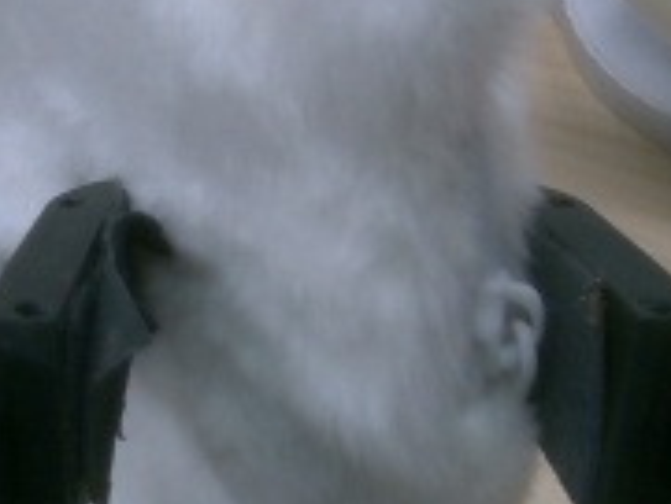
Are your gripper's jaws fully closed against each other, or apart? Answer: The jaws are apart, with a pale fuzzy object between them.
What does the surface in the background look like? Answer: It is a light tan surface that looks like wood.
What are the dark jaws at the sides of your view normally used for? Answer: Gripping and holding objects
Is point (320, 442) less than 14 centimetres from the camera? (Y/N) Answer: Y.
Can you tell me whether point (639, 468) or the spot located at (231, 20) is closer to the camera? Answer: Point (639, 468).
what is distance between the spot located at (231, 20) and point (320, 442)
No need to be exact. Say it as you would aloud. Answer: Six centimetres.
